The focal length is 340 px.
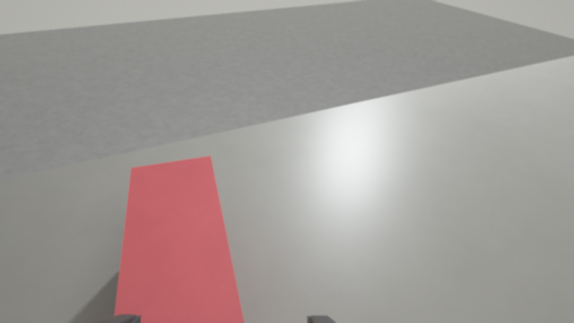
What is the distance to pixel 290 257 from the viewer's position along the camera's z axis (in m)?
0.301

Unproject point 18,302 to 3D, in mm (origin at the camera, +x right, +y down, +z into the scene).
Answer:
(-206, 108, 263)

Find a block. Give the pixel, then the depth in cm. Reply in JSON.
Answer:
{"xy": [177, 248], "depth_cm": 20.8}

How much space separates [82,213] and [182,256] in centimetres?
19.5

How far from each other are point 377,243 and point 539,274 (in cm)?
13.4

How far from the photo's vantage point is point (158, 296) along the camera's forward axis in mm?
182

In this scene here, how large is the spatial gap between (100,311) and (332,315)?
17.4 centimetres

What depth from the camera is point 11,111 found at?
2280mm

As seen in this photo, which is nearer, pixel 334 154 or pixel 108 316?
pixel 108 316

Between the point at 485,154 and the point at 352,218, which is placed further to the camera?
the point at 485,154

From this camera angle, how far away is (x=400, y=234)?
1.061 ft

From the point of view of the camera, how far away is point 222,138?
454 mm

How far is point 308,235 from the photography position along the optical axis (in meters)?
0.321

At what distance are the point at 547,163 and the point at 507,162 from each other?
0.160 feet

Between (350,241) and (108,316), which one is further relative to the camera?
(350,241)

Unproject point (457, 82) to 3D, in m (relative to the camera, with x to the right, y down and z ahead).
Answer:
(0.305, -0.140, 0.612)

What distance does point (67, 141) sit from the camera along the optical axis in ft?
6.568

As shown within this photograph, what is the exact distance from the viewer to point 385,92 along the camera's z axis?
2.593 meters
